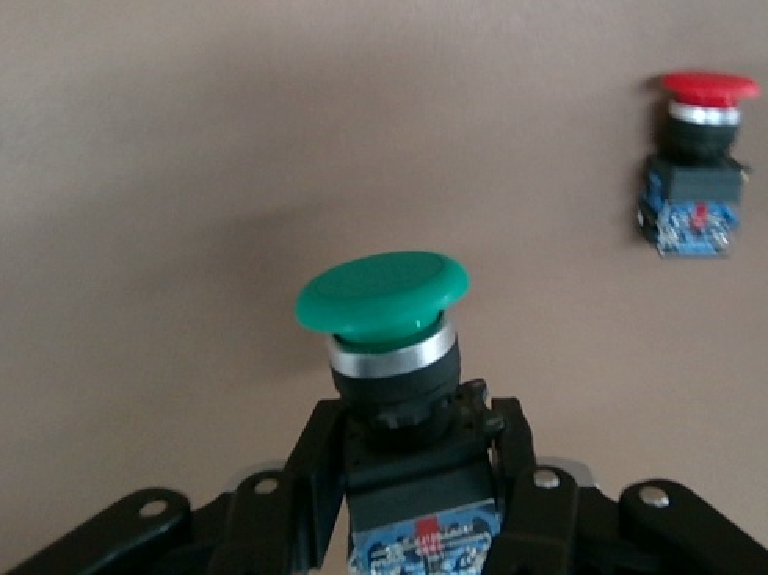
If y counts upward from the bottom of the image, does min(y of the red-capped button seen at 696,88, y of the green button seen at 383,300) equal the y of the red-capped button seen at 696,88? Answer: no
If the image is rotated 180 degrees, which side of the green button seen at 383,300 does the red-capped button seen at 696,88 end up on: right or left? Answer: left
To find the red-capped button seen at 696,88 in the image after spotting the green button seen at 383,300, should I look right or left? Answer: right
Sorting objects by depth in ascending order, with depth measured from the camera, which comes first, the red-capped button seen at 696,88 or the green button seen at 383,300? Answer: the green button
